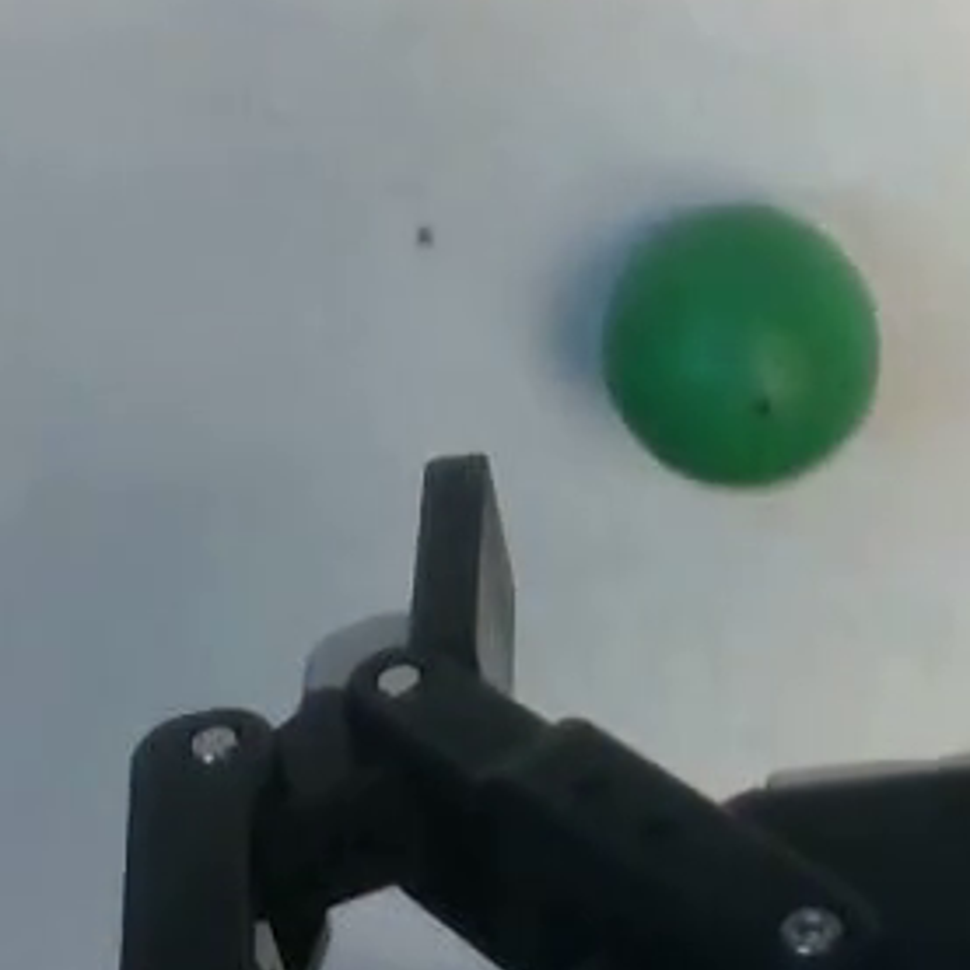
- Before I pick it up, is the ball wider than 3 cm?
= yep
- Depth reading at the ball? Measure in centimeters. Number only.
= 31.9
